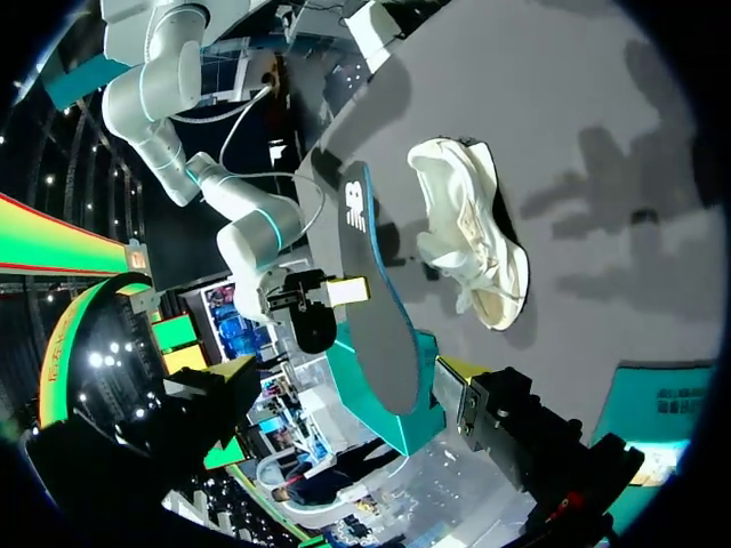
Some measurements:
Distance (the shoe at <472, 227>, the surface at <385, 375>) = 7.4 in
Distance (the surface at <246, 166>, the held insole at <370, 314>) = 95.3 in
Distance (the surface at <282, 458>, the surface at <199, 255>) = 213.2 in
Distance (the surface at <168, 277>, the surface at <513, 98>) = 93.1 in
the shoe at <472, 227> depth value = 9.9 in
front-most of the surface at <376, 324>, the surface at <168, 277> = the surface at <376, 324>
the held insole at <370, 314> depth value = 9.1 in
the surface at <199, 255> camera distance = 71.3 in
